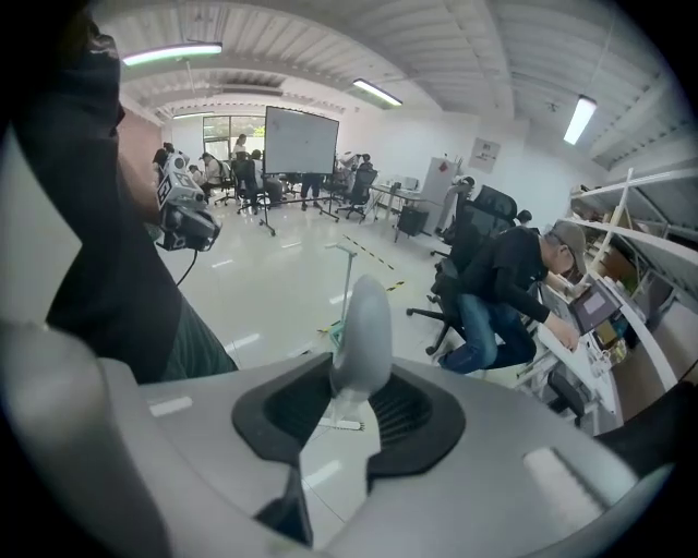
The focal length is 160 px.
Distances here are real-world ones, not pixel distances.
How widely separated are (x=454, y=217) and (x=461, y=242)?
1.22 m

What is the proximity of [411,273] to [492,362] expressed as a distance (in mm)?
1474

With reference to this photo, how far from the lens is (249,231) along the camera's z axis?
2257 millimetres

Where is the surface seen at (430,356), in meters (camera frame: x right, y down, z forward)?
(0.580, 0.599, 1.086)

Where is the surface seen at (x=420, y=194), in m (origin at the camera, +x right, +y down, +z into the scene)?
(1.372, -1.649, 2.976)

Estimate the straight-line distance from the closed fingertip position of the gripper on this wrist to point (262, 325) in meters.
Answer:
1.23

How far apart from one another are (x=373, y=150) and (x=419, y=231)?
2.77 metres

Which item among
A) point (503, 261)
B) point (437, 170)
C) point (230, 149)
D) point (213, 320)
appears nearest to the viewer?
point (503, 261)

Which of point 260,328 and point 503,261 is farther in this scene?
point 260,328

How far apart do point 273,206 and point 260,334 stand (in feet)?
10.65

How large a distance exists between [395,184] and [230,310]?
2.76 meters

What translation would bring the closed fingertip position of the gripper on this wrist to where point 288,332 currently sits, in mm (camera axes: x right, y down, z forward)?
(-446, 351, 990)

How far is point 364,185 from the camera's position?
2.90m

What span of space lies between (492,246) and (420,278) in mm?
1171

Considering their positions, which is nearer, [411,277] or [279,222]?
[411,277]

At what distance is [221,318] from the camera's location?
1063 millimetres

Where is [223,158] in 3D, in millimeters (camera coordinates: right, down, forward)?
(-4658, -4262, 4265)

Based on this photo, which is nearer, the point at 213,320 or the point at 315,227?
the point at 213,320

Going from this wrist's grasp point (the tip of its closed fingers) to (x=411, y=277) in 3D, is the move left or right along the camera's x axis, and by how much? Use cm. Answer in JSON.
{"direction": "right", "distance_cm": 71.1}

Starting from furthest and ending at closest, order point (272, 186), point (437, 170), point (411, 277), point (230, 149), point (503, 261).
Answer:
point (230, 149)
point (272, 186)
point (437, 170)
point (411, 277)
point (503, 261)

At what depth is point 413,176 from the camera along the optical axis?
3.34 meters

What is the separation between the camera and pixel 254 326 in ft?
3.54

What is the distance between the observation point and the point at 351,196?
302.8 centimetres

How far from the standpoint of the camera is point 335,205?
12.791 feet

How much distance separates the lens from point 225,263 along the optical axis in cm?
159.0

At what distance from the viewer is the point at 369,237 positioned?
2634 mm

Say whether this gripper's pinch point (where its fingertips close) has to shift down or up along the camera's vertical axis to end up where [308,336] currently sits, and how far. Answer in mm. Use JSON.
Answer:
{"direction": "down", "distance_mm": 370}
